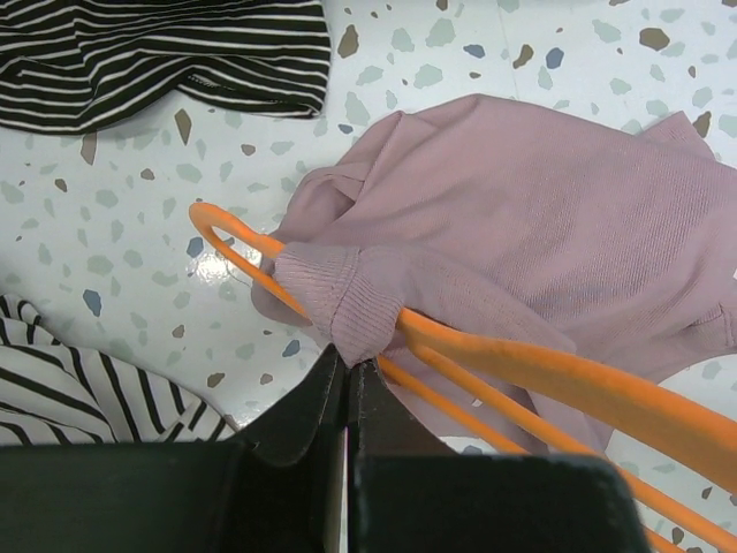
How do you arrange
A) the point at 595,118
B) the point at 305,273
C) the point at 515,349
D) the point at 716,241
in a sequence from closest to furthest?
the point at 515,349 → the point at 305,273 → the point at 716,241 → the point at 595,118

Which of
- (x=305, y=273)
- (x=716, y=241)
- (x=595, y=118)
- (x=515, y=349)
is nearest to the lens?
(x=515, y=349)

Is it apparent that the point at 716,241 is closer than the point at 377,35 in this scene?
Yes

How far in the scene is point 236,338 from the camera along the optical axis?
1.081 ft

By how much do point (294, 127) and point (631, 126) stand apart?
0.794ft

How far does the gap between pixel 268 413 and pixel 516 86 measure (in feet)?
1.015

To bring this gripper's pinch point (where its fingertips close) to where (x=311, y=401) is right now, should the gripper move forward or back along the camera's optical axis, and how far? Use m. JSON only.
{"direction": "back", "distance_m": 0.055}

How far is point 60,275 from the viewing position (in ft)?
1.101

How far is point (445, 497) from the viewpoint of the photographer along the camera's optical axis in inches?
1.20

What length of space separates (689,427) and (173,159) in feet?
1.138

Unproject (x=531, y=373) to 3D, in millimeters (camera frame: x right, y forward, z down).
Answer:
(35, 101, 21)

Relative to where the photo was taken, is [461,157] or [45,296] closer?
[461,157]

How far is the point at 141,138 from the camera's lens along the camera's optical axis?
1.090 ft

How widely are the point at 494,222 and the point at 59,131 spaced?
1.066ft

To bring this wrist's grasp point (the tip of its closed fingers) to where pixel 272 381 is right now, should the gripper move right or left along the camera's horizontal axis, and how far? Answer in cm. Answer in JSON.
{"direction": "left", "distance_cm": 6.8}

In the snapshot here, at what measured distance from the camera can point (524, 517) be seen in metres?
0.030

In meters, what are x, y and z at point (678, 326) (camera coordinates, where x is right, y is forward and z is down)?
(0.198, 0.290, 0.030)

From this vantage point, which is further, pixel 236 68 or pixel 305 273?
pixel 236 68

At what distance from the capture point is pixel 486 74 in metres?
0.321

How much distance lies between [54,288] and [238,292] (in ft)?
0.468

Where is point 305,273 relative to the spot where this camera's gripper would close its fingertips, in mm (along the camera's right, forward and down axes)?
(-13, -11, -26)

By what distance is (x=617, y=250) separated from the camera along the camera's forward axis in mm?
284

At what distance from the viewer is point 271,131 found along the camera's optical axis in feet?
1.076

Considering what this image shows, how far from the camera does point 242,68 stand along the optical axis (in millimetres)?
320

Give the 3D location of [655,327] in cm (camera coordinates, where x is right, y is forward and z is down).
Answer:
(18.4, 29.2, 3.1)

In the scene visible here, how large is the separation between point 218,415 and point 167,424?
1.34 inches

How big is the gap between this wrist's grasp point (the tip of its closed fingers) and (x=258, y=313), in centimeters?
19.7
